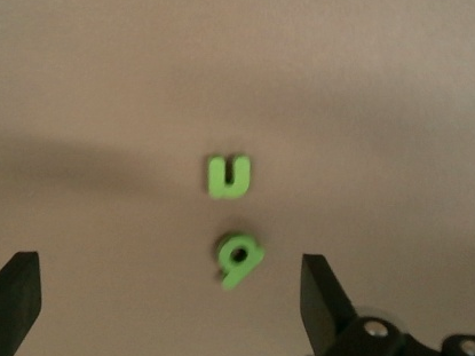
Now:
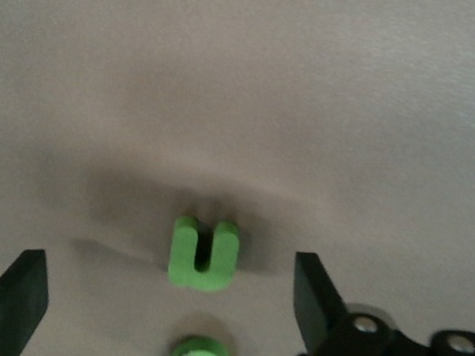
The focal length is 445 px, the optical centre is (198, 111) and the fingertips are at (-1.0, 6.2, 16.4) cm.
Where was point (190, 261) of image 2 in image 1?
[222, 179]
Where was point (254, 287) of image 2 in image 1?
[263, 193]
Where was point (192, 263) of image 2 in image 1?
[224, 180]
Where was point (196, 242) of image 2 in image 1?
[224, 166]
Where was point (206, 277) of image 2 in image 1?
[233, 188]
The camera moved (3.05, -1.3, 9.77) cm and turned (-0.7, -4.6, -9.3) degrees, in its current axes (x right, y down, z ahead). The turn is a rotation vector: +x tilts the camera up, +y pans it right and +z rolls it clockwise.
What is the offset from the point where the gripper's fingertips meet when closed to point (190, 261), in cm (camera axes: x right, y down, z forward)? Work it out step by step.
Match in image 1: (222, 179)
Lens distortion: small
Without the rotation = (222, 179) rotated by (0.7, 4.6, 9.3) degrees = (247, 180)
Shift in y = 180 - 261 = -81 px
Pixels from centre = 180 - 111 = 69 px
Depth = (focal length × move down - pixels from centre × move ahead) / shift = (445 × (-1.3) - 69 × 9.77) / (-81) = (-578.5 - 674.13) / (-81) = -1252.63 / (-81) = 15.5 cm
Right of the camera = (x - centre x) × depth / focal length = (190 - 198) × 15.5 / 445 = -0.3 cm
Down from the camera = (y - centre y) × depth / focal length = (261 - 111) × 15.5 / 445 = 5.2 cm
From the fingertips = (right, down, depth) - fingertips = (-0.3, 5.2, 15.5) - (-1.0, 6.2, 16.4) = (0.7, -1.0, -0.9) cm
Between the fingers? maybe
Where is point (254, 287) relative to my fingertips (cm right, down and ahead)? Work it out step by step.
Match in image 1: (263, 193)
Lens distortion: small
Without the rotation = (263, 193) rotated by (0.7, 4.6, 9.3) degrees = (286, 201)
Shift in y = 201 - 287 = -86 px
Pixels from centre = 201 - 111 = 90 px
Depth = (focal length × move down - pixels from centre × move ahead) / shift = (445 × (-1.3) - 90 × 9.77) / (-86) = (-578.5 - 879.3) / (-86) = -1457.8 / (-86) = 17.0 cm
Right of the camera = (x - centre x) × depth / focal length = (254 - 198) × 17.0 / 445 = 2.1 cm
Down from the camera = (y - centre y) × depth / focal length = (287 - 111) × 17.0 / 445 = 6.7 cm
From the fingertips = (right, down, depth) - fingertips = (2.1, 6.7, 17.0) - (-1.0, 6.2, 16.4) = (3.1, 0.5, 0.6) cm
Between the fingers? maybe
